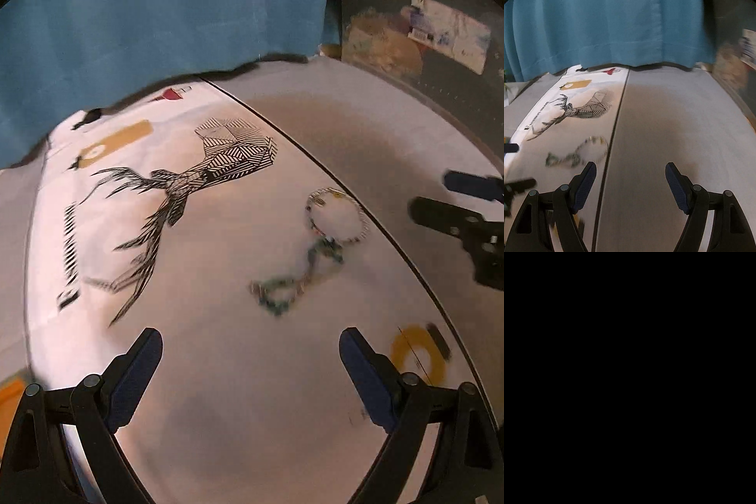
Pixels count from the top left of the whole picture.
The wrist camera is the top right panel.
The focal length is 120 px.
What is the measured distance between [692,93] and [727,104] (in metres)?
0.12

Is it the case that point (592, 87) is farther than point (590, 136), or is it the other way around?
point (592, 87)

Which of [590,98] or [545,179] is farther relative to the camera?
[590,98]

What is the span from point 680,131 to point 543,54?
2.276ft

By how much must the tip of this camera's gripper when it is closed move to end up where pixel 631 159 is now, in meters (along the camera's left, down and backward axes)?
(0.000, 0.007, -0.045)

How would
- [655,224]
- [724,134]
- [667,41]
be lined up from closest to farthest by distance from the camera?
[655,224], [724,134], [667,41]

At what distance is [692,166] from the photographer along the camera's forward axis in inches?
6.06

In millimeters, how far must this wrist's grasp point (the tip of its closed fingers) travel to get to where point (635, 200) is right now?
52

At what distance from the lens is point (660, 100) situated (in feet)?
0.89

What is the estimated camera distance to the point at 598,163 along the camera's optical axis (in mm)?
169

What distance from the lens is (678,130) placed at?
204mm

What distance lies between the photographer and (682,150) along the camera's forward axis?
17.6 centimetres

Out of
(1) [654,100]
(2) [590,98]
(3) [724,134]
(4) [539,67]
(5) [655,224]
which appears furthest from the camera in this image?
(4) [539,67]

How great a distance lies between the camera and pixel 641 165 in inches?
6.46

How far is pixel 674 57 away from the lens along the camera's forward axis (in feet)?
1.26

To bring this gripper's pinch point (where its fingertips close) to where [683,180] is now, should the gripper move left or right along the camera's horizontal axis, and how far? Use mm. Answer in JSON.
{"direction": "right", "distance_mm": 40}

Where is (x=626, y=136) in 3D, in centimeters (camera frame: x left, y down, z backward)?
(0.6, 1.8, -20.3)

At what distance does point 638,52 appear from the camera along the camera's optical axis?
349 millimetres

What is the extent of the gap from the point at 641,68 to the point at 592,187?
1.407 feet

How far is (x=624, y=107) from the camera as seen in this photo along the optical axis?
0.26 m

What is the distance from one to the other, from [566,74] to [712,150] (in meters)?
0.61

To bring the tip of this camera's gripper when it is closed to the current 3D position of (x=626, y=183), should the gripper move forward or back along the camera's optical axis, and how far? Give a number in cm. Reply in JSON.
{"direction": "forward", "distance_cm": 1.9}

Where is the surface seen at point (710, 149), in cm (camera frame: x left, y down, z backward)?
(-14.1, 3.8, -17.0)

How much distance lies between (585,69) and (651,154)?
0.49 meters

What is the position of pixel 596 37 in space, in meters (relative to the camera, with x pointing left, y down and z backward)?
(0.120, -0.327, -0.335)

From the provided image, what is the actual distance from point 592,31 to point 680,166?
0.48 m

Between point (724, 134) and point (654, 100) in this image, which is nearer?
point (724, 134)
